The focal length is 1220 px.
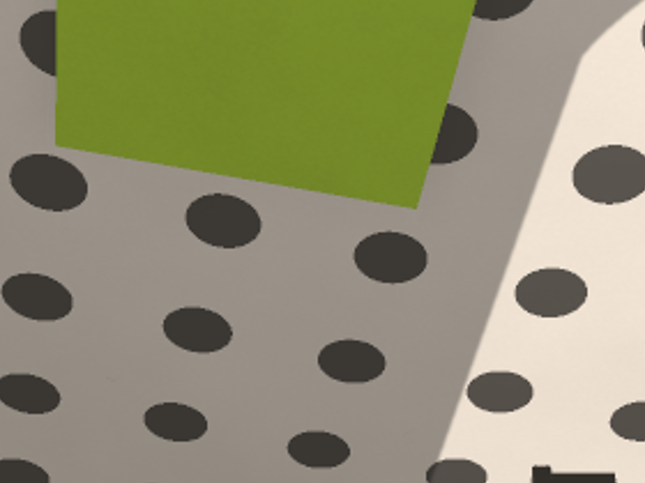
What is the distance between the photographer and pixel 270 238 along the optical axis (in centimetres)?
21.0

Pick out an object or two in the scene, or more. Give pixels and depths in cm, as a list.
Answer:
- tile (259, 3): 17.4 cm

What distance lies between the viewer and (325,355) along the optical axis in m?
0.231

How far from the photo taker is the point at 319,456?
0.833 feet

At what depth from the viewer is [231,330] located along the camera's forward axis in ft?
0.749

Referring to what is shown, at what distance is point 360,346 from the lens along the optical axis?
228 mm

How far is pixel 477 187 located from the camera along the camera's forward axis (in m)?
0.198

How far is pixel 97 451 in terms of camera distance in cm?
25.9
